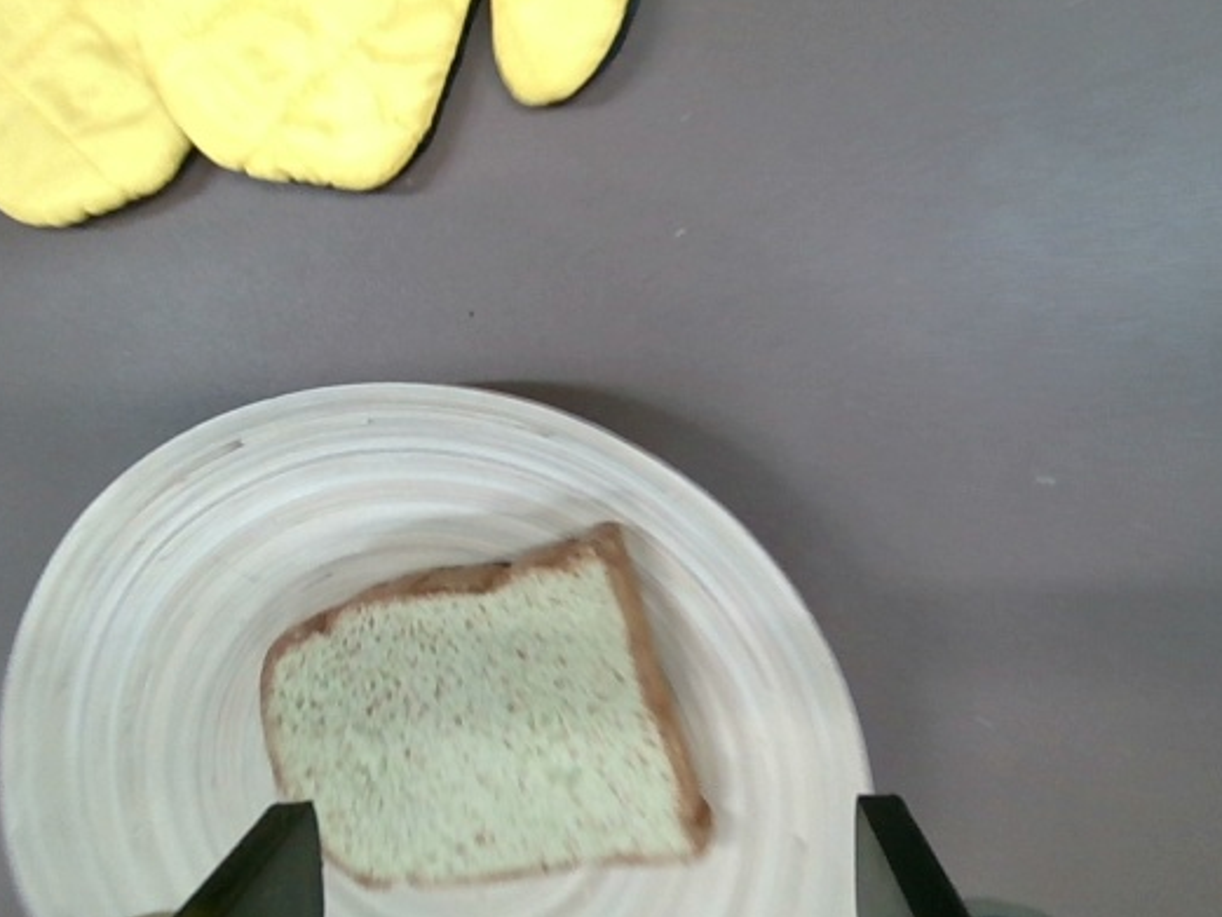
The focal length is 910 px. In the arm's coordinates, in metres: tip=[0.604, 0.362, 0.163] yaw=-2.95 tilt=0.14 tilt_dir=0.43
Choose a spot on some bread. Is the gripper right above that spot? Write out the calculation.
Bread: pixel (472, 721)
Going straight down, the gripper lands at: (666, 608)
Offset right in the image ≈ -0.065 m
Offset up in the image ≈ -0.039 m
Image right, in the arm's axes = (cos(yaw), sin(yaw)) = (cos(-2.95), sin(-2.95)) = (-0.982, -0.190)
Image up, in the arm's axes = (-sin(yaw), cos(yaw)) = (0.190, -0.982)
Move = offset right * image right + offset up * image up = -0.065 * (-0.982, -0.190) + (-0.039) * (0.190, -0.982) = (0.056, 0.051) m
Goal = tip + move = (0.604, 0.362) + (0.056, 0.051) = (0.660, 0.413) m
Distance to move = sqrt(0.056^2 + 0.051^2) = 0.076 m
Lined up (within 0.02 m)? 0.076 >= 0.02, so no
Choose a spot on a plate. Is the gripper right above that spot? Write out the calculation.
Plate: pixel (306, 498)
Going straight down, the gripper lands at: (666, 608)
Offset right in the image ≈ -0.116 m
Offset up in the image ≈ 0.036 m
Image right, in the arm's axes = (cos(yaw), sin(yaw)) = (cos(-2.95), sin(-2.95)) = (-0.982, -0.190)
Image up, in the arm's axes = (-sin(yaw), cos(yaw)) = (0.190, -0.982)
Move = offset right * image right + offset up * image up = -0.116 * (-0.982, -0.190) + 0.036 * (0.190, -0.982) = (0.121, -0.013) m
Goal = tip + move = (0.604, 0.362) + (0.121, -0.013) = (0.725, 0.349) m
Distance to move = sqrt(0.121^2 + (-0.013)^2) = 0.122 m
Lined up (within 0.02 m)? 0.122 >= 0.02, so no
